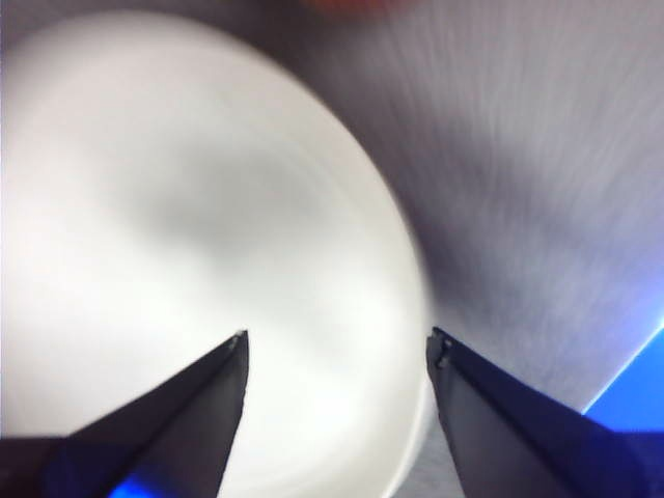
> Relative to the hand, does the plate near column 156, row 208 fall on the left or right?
Left.
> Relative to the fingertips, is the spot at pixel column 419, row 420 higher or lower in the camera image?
Lower.
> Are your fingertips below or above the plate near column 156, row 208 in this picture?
Below.
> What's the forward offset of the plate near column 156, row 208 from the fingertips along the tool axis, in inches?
3.3 inches.
